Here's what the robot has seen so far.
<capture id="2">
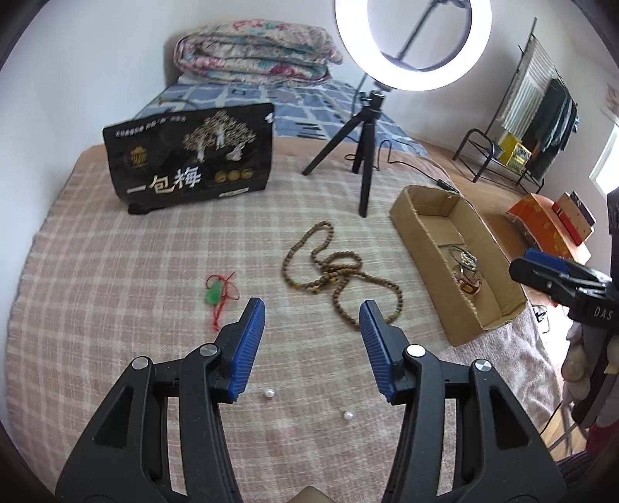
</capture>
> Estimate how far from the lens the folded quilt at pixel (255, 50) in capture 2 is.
0.751 meters
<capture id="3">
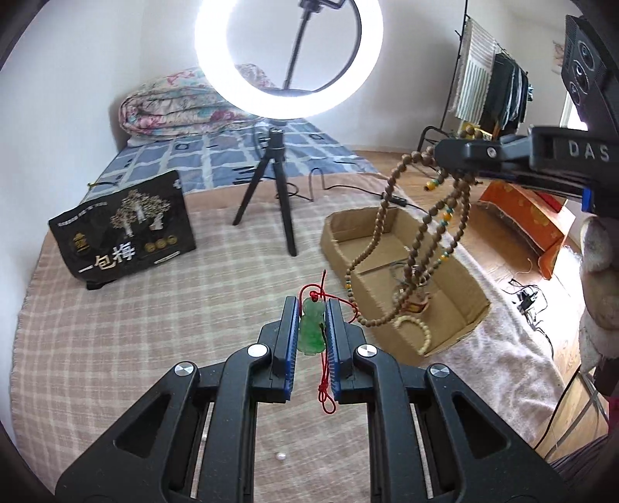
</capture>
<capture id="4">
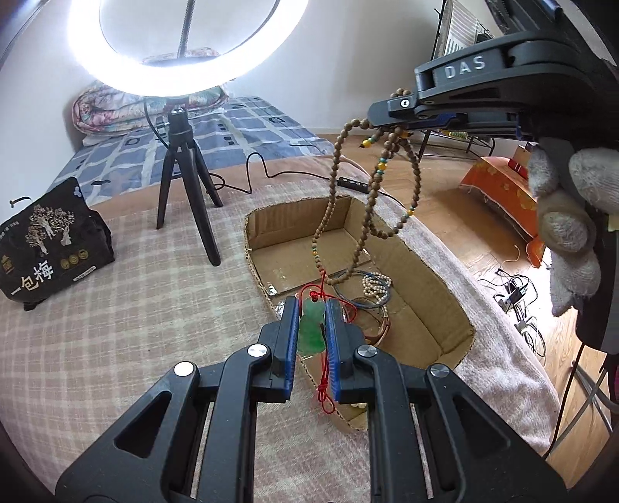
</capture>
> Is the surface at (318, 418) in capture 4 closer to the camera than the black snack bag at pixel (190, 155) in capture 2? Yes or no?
yes
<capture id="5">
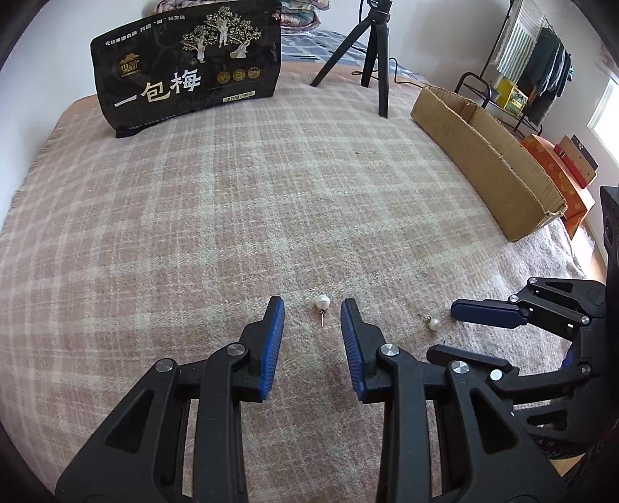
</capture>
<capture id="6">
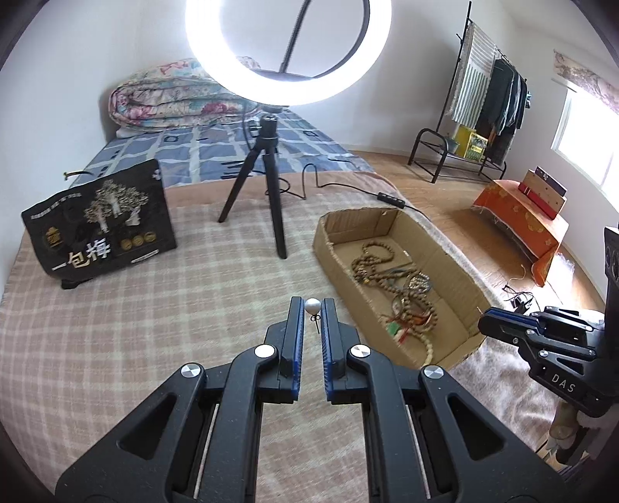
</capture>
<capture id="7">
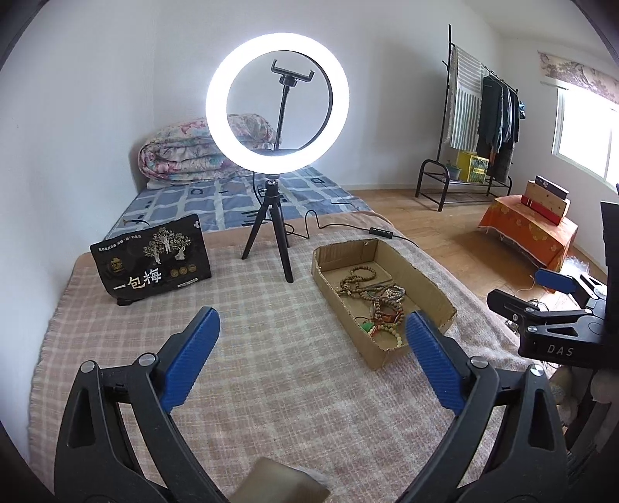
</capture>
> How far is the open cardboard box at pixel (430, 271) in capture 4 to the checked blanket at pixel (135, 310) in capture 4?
0.356 meters
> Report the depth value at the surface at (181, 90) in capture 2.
0.724 meters
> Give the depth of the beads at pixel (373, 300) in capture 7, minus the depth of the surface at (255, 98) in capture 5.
0.130 meters
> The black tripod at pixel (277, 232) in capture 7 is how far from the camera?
0.476 meters
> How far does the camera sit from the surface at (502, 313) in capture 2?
0.305 meters
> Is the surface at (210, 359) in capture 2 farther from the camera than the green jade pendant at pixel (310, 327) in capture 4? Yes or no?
no
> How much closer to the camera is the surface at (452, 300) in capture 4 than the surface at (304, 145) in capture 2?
0.281 meters
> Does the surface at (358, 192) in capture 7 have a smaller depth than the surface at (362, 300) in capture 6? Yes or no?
no
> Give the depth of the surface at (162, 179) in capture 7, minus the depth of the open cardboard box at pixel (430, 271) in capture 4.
0.753 meters
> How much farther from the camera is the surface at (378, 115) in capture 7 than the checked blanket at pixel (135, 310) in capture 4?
1.512 meters
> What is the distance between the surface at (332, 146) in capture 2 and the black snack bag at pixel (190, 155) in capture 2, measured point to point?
0.233 meters
